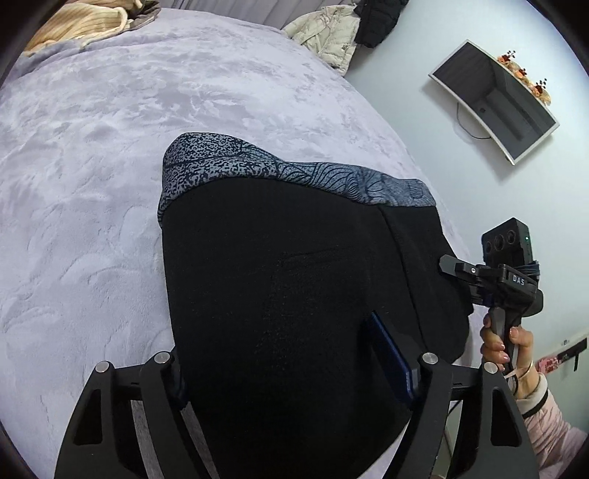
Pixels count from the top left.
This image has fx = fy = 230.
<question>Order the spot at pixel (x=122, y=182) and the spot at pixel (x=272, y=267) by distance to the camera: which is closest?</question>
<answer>the spot at pixel (x=272, y=267)</answer>
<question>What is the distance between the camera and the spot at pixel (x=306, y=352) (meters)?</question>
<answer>approximately 0.095 m</answer>
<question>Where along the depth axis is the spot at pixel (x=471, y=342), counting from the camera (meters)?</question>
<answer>approximately 0.310 m</answer>
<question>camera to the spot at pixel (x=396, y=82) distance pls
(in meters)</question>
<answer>approximately 1.156 m</answer>
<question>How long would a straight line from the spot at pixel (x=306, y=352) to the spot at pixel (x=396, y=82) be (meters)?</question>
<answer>approximately 1.762 m</answer>
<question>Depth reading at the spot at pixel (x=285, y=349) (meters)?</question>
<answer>approximately 0.092 m</answer>
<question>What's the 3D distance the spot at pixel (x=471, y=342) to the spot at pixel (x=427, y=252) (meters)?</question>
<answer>approximately 0.294 m</answer>
